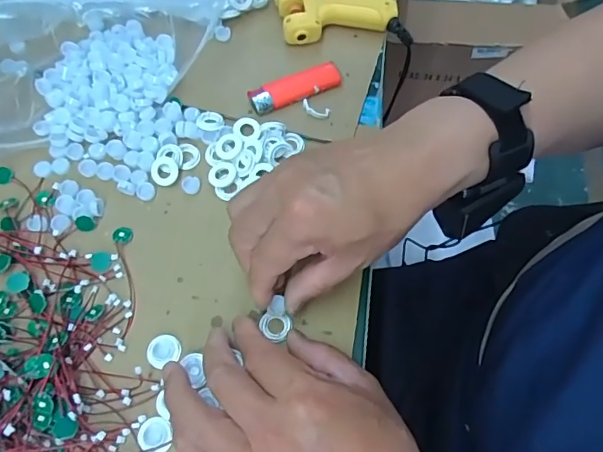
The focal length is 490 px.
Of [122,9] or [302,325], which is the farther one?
[122,9]

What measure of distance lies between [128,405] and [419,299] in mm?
265

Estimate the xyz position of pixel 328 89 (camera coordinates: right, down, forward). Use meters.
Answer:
(0.023, -0.118, 0.424)

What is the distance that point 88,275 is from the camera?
0.362m

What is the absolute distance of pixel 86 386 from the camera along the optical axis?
1.085 feet

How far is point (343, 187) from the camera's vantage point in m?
0.281

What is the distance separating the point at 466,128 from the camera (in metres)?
0.296

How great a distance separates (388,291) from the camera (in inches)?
18.23

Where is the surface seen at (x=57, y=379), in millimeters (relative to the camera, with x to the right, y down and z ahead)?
(-161, 101, 322)

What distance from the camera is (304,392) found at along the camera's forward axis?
27.1cm

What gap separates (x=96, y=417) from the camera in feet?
1.051

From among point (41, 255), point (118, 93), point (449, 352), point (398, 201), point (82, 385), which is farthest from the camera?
point (449, 352)

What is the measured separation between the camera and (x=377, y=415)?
0.281 meters

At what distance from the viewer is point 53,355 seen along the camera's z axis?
32.5 cm

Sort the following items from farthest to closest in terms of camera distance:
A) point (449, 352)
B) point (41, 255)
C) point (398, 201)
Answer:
point (449, 352), point (41, 255), point (398, 201)

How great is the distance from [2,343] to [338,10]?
0.383 m

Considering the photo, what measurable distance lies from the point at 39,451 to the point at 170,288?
130 millimetres

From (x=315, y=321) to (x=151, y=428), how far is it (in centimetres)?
13.0

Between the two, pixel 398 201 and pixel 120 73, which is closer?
pixel 398 201

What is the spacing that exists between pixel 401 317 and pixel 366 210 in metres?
0.207

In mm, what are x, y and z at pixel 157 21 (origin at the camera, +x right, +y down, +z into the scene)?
(-128, -182, 435)

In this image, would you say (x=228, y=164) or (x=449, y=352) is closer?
(x=228, y=164)

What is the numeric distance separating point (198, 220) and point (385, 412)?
0.646ft
